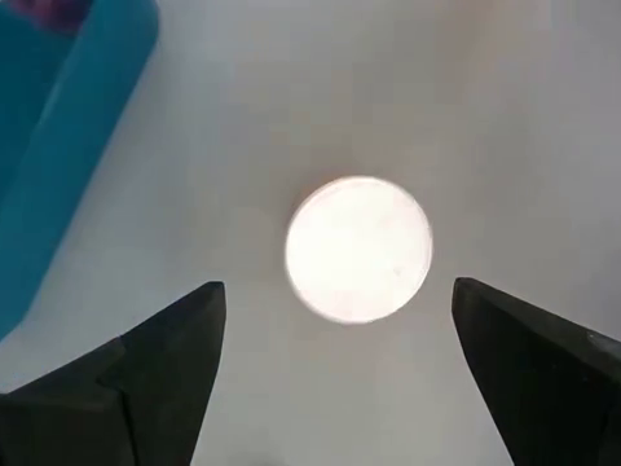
<question>Let me know the depth of point (537, 379). A rough figure will do. Tell me briefly.</question>
<answer>That's 3 inches.</answer>
<question>Depth reading at point (445, 338)? A rough figure will do. Tell me briefly.</question>
<answer>8 inches or so.</answer>
<question>Please report the distance between the lens and point (326, 357). A rough figure will do. Tell me briefly.</question>
<answer>The depth is 8 inches.</answer>
<question>From the camera's point of view, which is nearer: point (228, 383) or point (360, 205)? Tell me briefly.</question>
<answer>Pretty sure it's point (360, 205).</answer>
